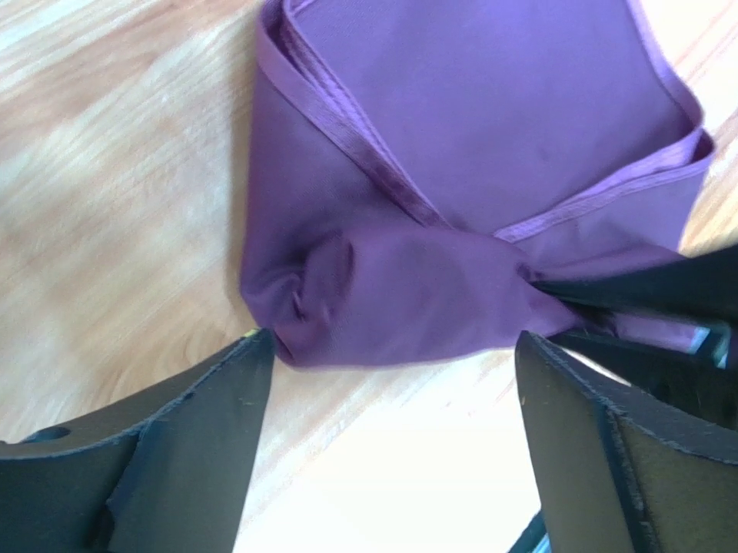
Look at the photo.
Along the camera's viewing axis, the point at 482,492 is 23.2 cm out.
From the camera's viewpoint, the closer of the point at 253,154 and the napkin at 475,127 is the point at 253,154.
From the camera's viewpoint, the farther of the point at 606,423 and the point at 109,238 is the point at 109,238.
